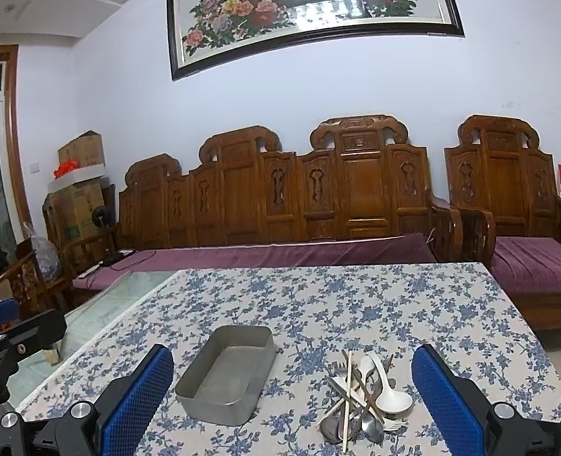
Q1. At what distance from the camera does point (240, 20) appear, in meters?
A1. It's 1.51 meters away.

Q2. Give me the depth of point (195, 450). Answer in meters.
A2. 0.33 meters.

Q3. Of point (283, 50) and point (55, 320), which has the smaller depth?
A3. It looks like point (55, 320) is nearer.

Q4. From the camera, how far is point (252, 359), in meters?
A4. Close to 0.53 meters.

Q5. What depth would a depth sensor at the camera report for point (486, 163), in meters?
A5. Its depth is about 1.26 meters.

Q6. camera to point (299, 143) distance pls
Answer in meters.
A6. About 1.62 meters from the camera.

